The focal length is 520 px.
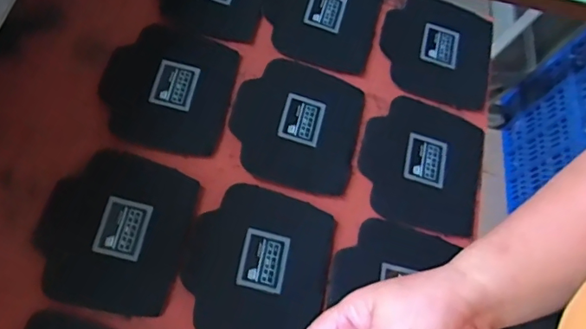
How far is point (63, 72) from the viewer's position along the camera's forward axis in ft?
1.537

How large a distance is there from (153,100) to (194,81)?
0.145 ft

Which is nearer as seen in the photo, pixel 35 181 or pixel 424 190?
pixel 35 181

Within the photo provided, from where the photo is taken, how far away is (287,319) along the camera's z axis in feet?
1.431

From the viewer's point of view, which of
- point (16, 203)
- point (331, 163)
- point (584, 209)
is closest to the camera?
point (584, 209)

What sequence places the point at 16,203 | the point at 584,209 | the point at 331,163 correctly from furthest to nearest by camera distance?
the point at 331,163 > the point at 16,203 > the point at 584,209

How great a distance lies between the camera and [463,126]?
0.537 metres

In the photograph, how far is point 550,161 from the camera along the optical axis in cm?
135.9

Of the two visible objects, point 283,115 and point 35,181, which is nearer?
point 35,181

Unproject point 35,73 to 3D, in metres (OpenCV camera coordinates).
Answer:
(-0.240, -0.085, 0.463)

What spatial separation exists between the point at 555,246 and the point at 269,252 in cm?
21.4

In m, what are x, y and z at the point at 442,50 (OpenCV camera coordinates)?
(0.160, -0.123, 0.568)

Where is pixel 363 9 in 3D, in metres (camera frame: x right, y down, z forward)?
(0.077, -0.172, 0.577)

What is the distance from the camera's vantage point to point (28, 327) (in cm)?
39.0

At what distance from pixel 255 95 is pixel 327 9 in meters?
0.139

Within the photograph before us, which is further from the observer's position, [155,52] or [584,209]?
[155,52]

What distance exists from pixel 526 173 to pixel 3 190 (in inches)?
52.33

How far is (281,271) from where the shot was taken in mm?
448

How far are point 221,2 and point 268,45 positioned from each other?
0.071 m

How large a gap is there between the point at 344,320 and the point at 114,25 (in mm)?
351

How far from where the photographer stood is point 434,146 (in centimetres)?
52.3

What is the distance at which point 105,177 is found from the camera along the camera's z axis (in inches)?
17.32

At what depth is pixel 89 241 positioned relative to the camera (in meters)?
0.420
